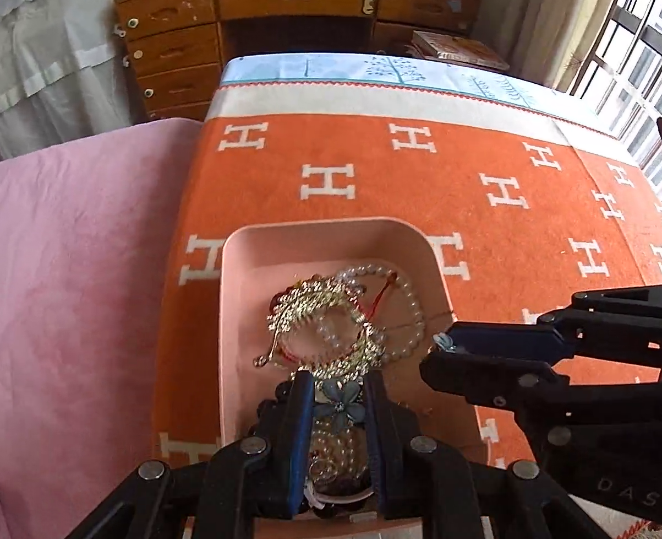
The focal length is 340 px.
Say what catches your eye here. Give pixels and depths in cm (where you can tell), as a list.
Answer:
- pink tray (233, 327)
- pink sheet (35, 300)
- blue flower earring (340, 407)
- orange blanket (459, 200): 28.9 cm
- gold ornament (318, 316): 21.5 cm
- wooden desk (294, 2): 80.6 cm

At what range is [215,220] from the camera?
0.264 meters

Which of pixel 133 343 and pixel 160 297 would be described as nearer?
pixel 133 343

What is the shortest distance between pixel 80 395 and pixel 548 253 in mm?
527

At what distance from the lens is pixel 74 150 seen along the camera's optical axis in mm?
504

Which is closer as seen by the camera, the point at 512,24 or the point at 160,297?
the point at 160,297

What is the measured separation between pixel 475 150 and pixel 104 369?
19.32 inches

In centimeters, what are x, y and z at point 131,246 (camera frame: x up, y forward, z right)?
(3.4, 40.2, -27.2)

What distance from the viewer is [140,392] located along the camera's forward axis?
312 millimetres

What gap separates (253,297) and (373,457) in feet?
0.539

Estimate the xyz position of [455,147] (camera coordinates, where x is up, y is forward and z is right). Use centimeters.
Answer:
(13.2, 33.1, 13.3)

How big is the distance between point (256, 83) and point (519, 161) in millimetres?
335

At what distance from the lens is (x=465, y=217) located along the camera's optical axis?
0.279 meters

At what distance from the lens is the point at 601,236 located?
28.4cm

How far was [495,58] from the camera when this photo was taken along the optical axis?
76.6 cm

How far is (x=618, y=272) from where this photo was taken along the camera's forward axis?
0.261m

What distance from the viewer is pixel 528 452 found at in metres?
0.178

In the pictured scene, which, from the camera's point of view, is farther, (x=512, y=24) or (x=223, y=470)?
(x=512, y=24)
